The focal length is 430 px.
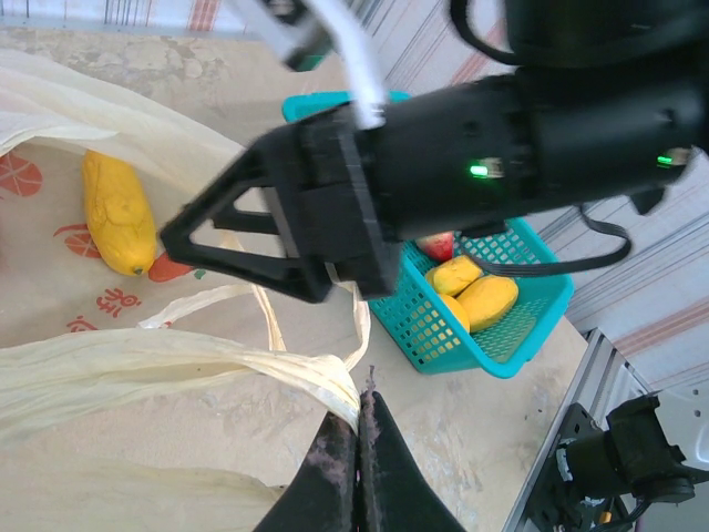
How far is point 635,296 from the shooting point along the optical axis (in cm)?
68.5

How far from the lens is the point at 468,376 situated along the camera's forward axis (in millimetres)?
506

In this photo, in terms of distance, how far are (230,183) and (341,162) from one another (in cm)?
5.1

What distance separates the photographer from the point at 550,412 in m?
0.55

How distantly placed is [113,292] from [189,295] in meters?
0.06

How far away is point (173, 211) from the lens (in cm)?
41.9

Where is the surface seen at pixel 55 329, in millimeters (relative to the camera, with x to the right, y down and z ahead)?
(-213, 48, 309)

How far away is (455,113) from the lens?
5.94 inches

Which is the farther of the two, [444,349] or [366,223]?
[444,349]

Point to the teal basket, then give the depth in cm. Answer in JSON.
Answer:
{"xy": [515, 353], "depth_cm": 40.4}

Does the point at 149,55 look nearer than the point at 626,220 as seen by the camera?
Yes

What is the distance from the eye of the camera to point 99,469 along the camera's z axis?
0.28m

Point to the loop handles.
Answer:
[260, 316]

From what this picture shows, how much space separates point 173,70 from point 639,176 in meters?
0.55

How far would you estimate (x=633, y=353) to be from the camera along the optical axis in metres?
0.71

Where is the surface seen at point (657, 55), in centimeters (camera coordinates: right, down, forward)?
(9.3, -6.2, 12.9)

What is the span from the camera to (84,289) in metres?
0.34

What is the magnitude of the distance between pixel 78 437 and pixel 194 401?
7.8 centimetres

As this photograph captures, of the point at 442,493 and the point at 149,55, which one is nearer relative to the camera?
the point at 442,493
